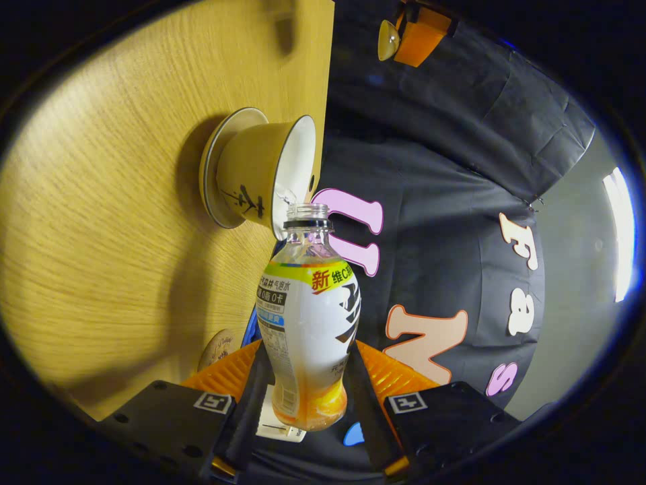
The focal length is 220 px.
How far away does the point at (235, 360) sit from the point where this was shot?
9.5 centimeters
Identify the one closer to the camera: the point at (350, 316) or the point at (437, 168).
the point at (350, 316)
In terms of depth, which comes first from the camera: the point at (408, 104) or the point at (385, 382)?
the point at (385, 382)
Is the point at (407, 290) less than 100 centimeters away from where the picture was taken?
yep
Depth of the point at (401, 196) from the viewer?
75.8 centimeters
